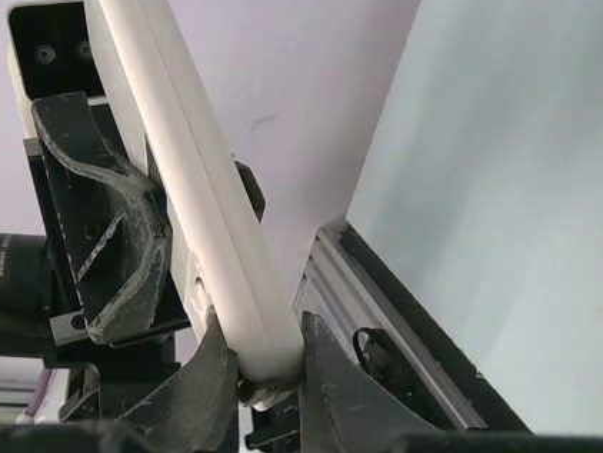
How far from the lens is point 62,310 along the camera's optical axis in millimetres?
268

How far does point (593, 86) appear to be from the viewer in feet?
1.239

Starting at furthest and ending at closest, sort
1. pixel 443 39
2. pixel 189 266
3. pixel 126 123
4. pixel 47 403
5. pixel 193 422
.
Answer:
pixel 443 39 > pixel 47 403 > pixel 126 123 > pixel 189 266 > pixel 193 422

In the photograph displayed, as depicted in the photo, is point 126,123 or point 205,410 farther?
point 126,123

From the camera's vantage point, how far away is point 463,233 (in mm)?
478

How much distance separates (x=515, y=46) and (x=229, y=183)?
39.5 cm

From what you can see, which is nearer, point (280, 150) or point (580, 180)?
point (580, 180)

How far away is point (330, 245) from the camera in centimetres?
71.4

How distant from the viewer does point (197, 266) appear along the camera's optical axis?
0.124m

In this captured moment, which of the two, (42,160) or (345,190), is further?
(345,190)

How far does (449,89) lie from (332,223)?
26.1cm

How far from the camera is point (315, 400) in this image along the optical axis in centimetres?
9.0

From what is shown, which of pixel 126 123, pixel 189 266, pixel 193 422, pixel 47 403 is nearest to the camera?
pixel 193 422

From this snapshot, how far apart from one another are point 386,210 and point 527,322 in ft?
0.763

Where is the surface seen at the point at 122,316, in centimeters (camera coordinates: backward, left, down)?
(-17.7, 5.8, 2.9)

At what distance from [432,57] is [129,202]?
47.0 cm

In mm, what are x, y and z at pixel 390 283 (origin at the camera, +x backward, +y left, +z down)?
(-581, -92, 60)

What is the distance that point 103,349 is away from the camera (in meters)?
0.303

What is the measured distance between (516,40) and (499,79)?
0.101 feet

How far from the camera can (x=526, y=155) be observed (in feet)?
1.391

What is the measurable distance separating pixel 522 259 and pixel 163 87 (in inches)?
13.42

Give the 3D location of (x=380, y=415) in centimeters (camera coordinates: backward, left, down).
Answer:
(-7.9, -1.1, 2.7)

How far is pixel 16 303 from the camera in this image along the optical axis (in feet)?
0.853
